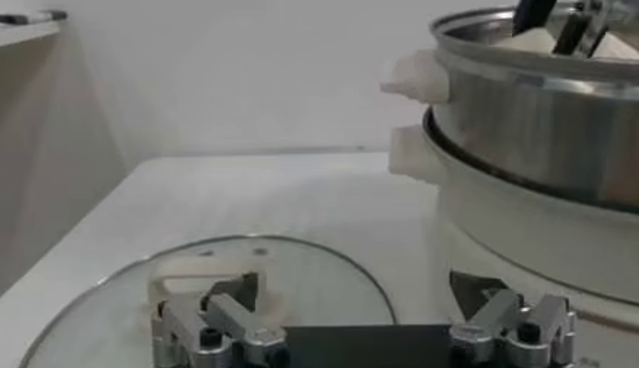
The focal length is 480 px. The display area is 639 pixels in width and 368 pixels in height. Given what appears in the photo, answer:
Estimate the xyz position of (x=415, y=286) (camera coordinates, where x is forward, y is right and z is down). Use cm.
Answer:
(42.3, 8.5, 9.0)

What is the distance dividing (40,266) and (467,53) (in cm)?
45.1

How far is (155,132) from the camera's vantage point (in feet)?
2.375

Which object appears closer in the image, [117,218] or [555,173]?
[555,173]

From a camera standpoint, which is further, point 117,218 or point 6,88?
point 6,88

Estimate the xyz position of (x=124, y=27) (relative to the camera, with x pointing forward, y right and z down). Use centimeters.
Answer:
(66.4, -27.1, -21.9)

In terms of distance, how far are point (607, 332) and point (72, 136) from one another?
2.393ft

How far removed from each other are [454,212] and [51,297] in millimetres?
361

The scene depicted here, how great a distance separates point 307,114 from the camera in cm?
70.1

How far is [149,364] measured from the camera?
1.175 ft

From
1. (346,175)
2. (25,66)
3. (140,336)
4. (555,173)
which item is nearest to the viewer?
(555,173)

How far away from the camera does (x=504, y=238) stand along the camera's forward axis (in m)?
0.294

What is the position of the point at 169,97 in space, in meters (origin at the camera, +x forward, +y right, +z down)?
(0.702, -0.218, -0.127)

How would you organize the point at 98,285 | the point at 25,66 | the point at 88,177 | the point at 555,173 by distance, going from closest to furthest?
the point at 555,173 < the point at 98,285 < the point at 25,66 < the point at 88,177

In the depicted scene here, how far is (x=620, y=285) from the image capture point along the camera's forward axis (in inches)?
9.88

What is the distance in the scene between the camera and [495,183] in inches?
10.78

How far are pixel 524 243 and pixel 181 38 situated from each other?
0.551 meters

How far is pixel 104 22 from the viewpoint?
0.663 m

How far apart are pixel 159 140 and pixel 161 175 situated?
81 millimetres

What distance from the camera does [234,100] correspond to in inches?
27.48

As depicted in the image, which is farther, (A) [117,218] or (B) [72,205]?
(B) [72,205]

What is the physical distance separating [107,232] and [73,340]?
0.175 metres

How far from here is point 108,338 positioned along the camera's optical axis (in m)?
0.384
